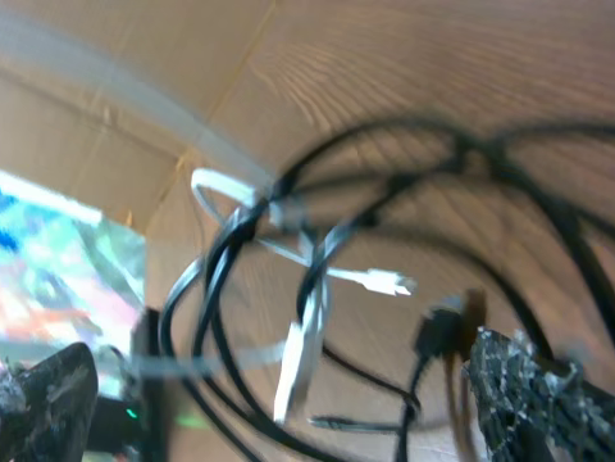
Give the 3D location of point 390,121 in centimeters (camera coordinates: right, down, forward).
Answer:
(7.1, -9.5, 36.7)

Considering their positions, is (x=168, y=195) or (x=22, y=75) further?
(x=168, y=195)

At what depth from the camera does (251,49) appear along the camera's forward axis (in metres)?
0.839

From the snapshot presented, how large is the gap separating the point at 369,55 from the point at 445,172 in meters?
0.206

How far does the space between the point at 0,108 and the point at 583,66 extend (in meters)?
0.924

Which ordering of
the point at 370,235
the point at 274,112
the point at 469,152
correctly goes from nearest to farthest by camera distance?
the point at 469,152 < the point at 370,235 < the point at 274,112

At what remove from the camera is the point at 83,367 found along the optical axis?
9.4cm

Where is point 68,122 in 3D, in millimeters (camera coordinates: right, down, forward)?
(-490, -222, 809)

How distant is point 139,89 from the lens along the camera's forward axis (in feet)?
2.680

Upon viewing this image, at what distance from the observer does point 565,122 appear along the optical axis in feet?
0.781

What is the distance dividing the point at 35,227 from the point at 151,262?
0.325 metres

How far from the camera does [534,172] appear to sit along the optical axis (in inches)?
9.48

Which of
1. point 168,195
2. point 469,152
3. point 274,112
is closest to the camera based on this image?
point 469,152

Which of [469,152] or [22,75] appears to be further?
[22,75]

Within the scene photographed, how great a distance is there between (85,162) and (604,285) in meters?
0.920

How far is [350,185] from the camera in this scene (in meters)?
0.377

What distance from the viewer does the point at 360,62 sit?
0.450 m

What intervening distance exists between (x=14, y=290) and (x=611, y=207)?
1.140 metres

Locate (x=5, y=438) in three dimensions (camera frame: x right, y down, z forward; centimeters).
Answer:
(-5.2, 3.6, 6.7)

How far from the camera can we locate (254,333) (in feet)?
1.339

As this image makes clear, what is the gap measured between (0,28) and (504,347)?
931 mm

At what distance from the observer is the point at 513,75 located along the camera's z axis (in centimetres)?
28.0

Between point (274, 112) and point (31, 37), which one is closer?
point (274, 112)
